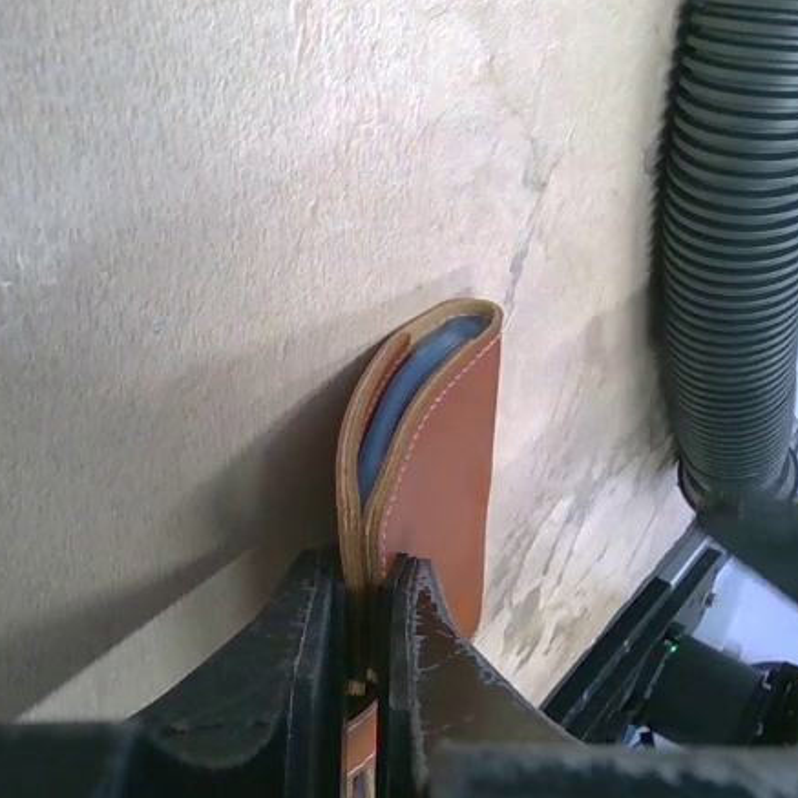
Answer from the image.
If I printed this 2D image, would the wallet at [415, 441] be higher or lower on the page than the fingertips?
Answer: Higher.
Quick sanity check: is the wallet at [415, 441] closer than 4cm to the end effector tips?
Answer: Yes.
